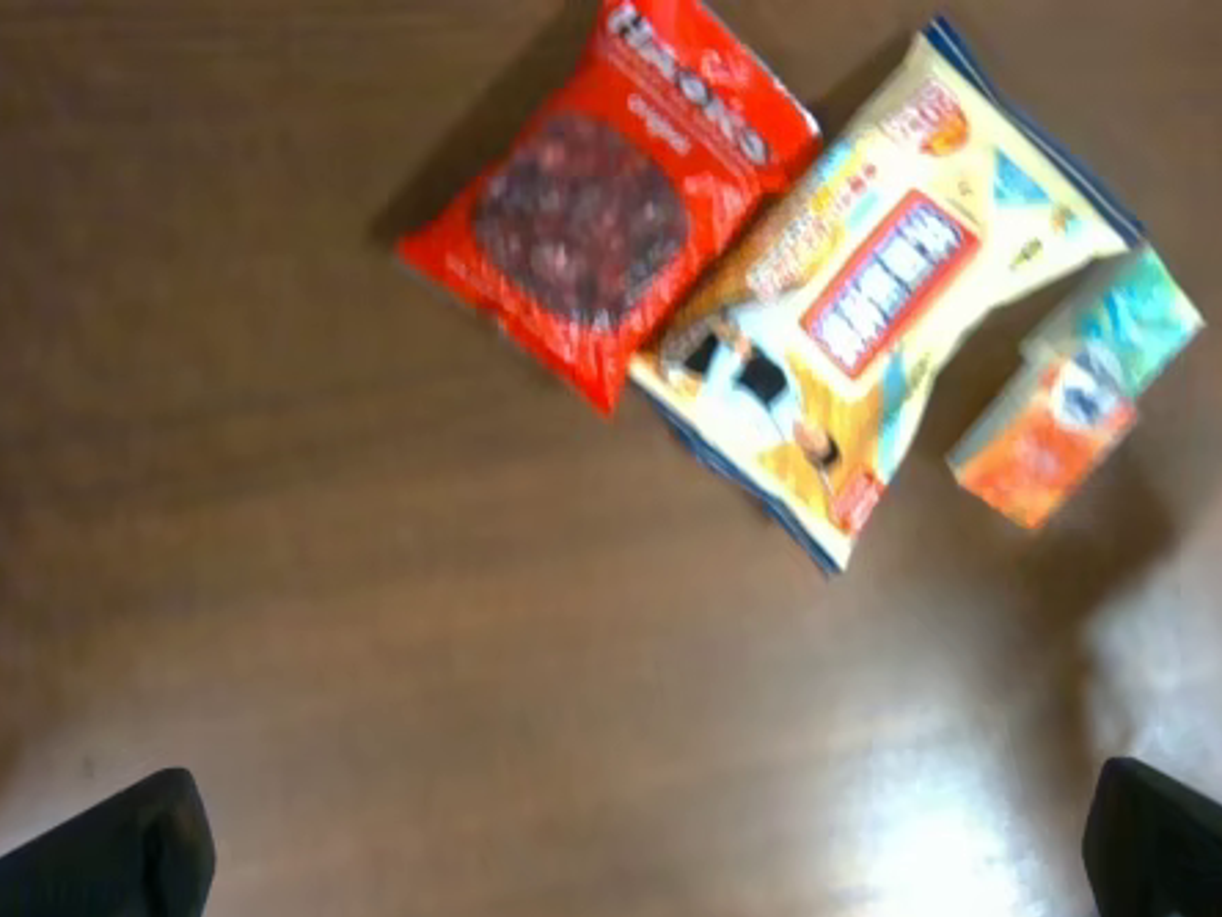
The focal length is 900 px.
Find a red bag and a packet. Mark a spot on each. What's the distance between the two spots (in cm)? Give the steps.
Red bag: pixel (576, 238), depth ≈ 37.5 cm
Packet: pixel (942, 210), depth ≈ 39.4 cm
Difference in the image plane ≈ 16.1 cm
Depth difference = 39.4 - 37.5 = 1.9 cm
Straight-line distance = sqrt(difference in the image plane^2 + depth difference^2) = sqrt(16.1^2 + 1.9^2) = 16.2 cm
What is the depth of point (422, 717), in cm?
41.1
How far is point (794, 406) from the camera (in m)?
0.397
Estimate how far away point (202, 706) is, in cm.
39.2
